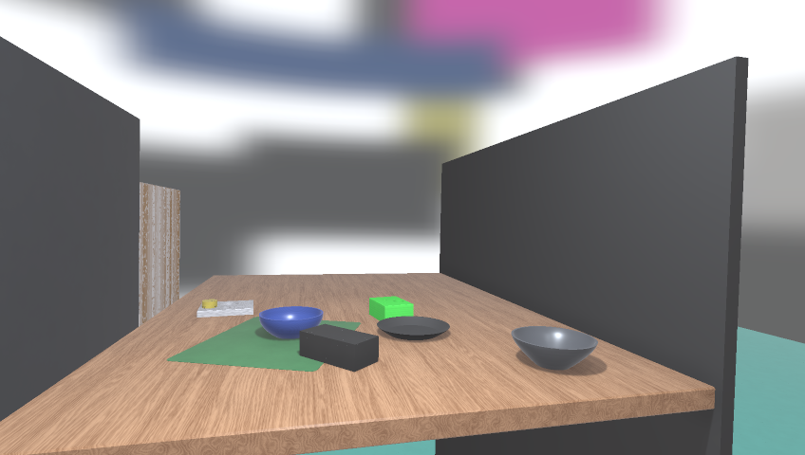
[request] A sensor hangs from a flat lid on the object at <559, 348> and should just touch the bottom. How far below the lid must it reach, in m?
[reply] 0.037 m.
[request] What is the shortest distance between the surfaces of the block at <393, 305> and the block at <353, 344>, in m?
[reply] 0.179 m.
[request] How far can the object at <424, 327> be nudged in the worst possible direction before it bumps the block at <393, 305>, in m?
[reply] 0.010 m.
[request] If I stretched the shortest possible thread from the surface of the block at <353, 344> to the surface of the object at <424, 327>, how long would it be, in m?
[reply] 0.093 m.
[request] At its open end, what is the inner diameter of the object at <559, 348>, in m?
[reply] 0.115 m.
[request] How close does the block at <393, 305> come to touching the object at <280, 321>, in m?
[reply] 0.129 m.
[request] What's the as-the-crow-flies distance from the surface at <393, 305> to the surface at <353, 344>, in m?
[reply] 0.271 m.
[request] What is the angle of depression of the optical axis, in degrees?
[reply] 1°.
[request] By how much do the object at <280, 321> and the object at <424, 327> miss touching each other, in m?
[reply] 0.099 m.
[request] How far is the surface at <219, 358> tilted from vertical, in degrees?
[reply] 90°.
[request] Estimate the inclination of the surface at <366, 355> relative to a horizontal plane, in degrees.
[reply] 90°.
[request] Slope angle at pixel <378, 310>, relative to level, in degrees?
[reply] 90°.
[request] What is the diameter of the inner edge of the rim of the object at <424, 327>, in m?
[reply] 0.131 m.
